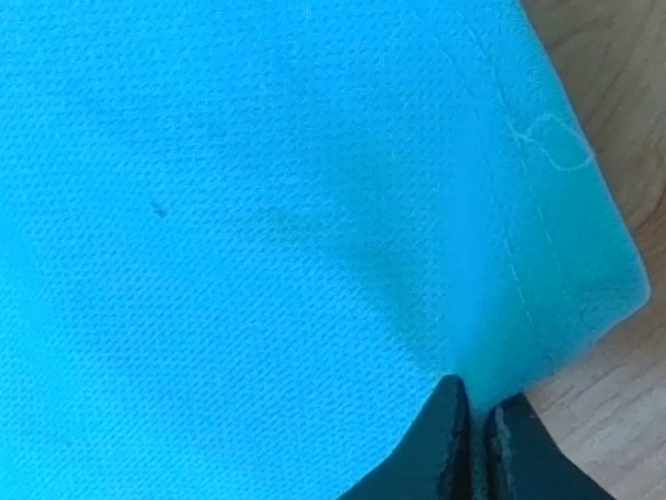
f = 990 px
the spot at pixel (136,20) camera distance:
15.5 centimetres
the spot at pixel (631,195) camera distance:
14.0 centimetres
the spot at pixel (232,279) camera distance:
16.8 centimetres
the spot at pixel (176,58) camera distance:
15.5 centimetres
